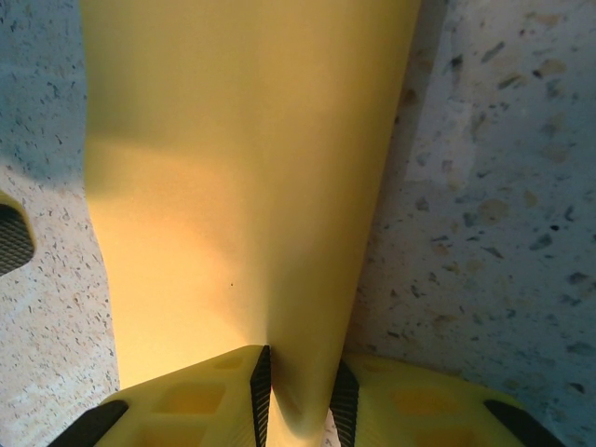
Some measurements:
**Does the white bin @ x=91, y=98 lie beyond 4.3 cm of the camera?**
Not found

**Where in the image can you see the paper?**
x=242, y=168

